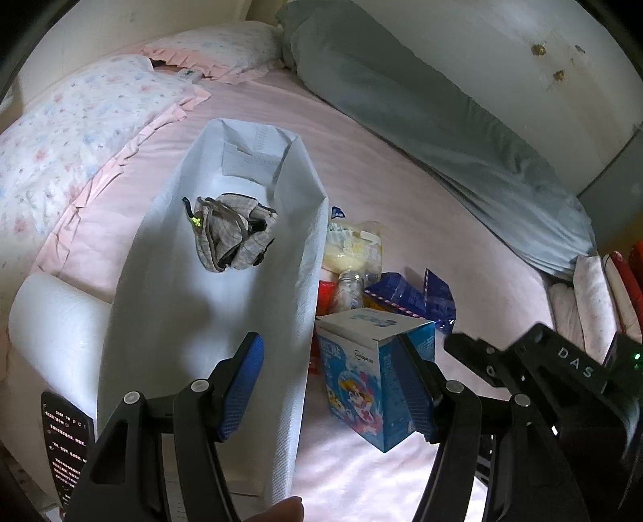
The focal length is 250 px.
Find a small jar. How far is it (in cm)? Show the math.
Position in the image: (351, 289)
Edges: (334, 291), (363, 292)
Span in the image = √((363 - 334)² + (292 - 291)²) = 29 px
Physical span ≈ 3.2 cm
Depth = focal length · physical span / span in the image = 250 · 3.2 / 29 = 27.6 cm
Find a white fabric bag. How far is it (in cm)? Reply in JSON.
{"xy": [181, 281], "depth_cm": 21.2}
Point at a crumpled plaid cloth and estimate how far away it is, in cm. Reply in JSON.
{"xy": [228, 233], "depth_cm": 18.8}
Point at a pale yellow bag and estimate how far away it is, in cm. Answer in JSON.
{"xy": [349, 249], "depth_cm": 27.2}
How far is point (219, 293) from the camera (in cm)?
22.4
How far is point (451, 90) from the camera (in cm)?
54.2
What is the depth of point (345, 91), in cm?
48.7
